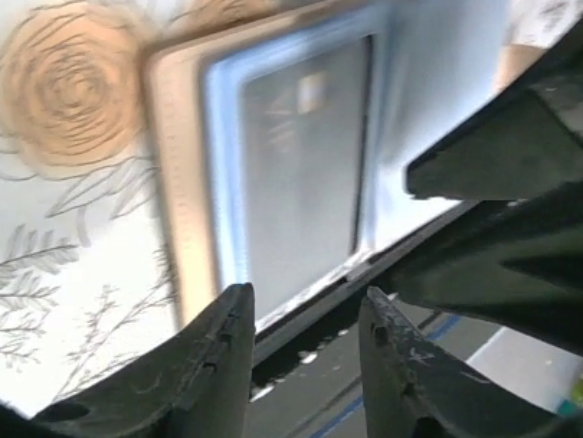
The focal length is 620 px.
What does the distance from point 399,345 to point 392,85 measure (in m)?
0.125

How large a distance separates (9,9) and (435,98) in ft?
0.514

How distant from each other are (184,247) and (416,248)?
0.448 feet

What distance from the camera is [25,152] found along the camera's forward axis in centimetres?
13.7

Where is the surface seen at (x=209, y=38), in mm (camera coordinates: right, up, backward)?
(-19, 43, -149)

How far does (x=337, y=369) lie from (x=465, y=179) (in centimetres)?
12.2

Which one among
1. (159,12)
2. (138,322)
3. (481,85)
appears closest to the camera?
(159,12)

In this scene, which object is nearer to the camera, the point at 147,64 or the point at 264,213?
the point at 147,64

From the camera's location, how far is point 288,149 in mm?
183

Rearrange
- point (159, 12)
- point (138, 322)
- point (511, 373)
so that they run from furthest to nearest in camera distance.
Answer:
point (511, 373)
point (138, 322)
point (159, 12)

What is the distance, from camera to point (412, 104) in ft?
0.732

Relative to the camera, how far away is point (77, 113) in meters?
0.141

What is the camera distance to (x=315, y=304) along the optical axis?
0.830 feet

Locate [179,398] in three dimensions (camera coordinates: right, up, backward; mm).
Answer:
(-14, -23, -80)

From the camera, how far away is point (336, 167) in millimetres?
204

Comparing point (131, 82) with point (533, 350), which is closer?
point (131, 82)

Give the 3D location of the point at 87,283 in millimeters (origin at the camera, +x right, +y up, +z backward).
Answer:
(-54, -17, -165)

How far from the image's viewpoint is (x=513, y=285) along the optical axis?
6.52 inches

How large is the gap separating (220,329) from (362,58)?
0.110 meters

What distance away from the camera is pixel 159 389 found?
0.084 meters

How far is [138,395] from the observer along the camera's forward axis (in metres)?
0.081

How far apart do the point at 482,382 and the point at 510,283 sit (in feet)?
0.276

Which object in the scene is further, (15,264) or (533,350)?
(533,350)
